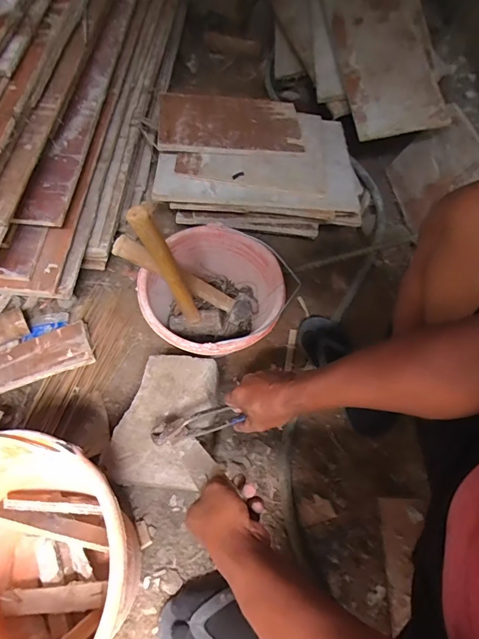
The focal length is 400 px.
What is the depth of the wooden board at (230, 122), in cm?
87.1
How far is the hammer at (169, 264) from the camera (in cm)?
63.5
